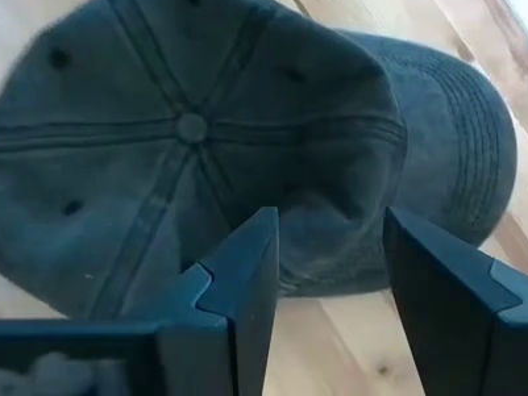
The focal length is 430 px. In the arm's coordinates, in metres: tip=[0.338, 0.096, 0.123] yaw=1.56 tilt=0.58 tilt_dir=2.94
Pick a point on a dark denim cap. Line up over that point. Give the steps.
Dark denim cap: at (211, 134)
Where the gripper would land: (304, 239)
Offset right in the picture ≈ -0.042 m
Offset up in the picture ≈ 0.049 m
Picture right, in the arm's axes = (cos(yaw), sin(yaw)) = (cos(1.56), sin(1.56)) = (0.011, 1.000)
Picture up, in the arm's axes = (-sin(yaw), cos(yaw)) = (-1.000, 0.011)
Move = offset right * picture right + offset up * picture up = -0.042 * (0.011, 1.000) + 0.049 * (-1.000, 0.011) = (-0.049, -0.041) m
Goal = tip + move = (0.338, 0.096) + (-0.049, -0.041) = (0.289, 0.055) m
Length of the move = sqrt((-0.049)^2 + (-0.041)^2) = 0.064 m
Lined up to begin with (within 0.02 m)? 0.064 >= 0.02, so no
